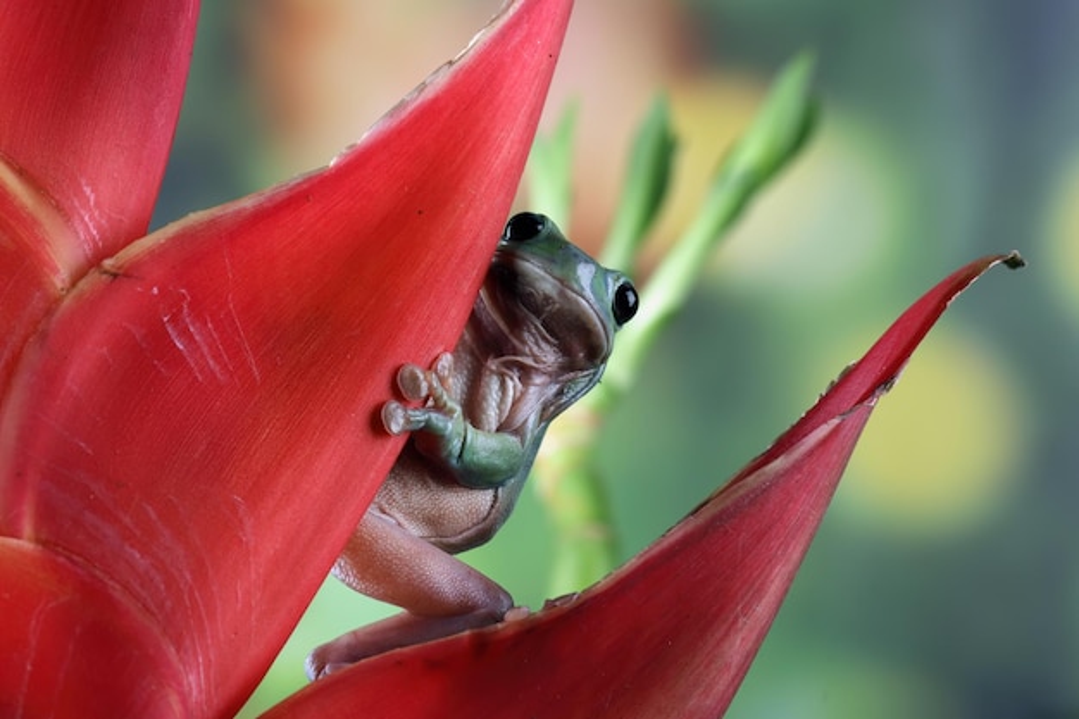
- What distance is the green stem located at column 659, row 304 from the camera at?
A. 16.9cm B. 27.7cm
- B
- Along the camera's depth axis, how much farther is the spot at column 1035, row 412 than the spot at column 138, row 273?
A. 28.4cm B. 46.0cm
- A
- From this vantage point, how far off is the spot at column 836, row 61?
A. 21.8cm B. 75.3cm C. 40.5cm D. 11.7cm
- C
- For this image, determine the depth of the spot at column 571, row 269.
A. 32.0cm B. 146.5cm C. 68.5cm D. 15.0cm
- D
